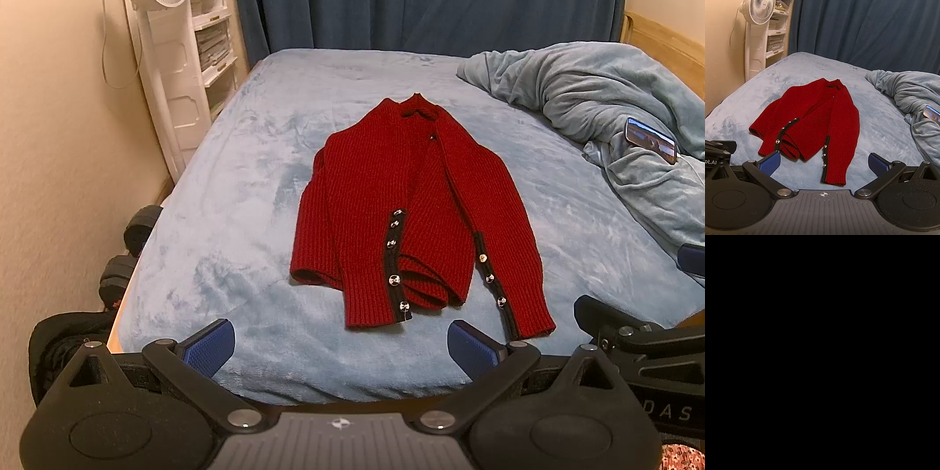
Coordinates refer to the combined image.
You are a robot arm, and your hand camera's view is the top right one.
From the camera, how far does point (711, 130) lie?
36.7 centimetres

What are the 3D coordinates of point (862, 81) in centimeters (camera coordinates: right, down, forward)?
(34.5, -31.4, 112.3)

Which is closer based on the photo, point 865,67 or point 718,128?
point 718,128

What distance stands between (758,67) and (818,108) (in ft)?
3.22

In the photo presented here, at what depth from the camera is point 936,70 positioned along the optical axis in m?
1.28

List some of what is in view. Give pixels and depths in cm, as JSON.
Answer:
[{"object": "lit phone", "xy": [935, 119], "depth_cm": 52.4}, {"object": "cardigan", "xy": [815, 123], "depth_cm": 49.0}]

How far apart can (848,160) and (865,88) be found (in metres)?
0.73

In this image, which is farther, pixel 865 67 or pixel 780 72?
pixel 865 67

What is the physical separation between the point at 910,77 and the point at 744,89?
3.357 feet

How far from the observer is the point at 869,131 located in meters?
0.58

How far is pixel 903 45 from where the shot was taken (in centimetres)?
122.9

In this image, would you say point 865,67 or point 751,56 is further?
point 865,67

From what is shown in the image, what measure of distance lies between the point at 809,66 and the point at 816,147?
89.4 cm

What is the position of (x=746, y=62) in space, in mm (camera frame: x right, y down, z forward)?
(-654, -485, 971)

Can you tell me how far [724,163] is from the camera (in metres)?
0.07

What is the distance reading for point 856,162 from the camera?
42.7 centimetres

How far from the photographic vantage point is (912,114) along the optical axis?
2.350 ft

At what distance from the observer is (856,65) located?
148.9 centimetres
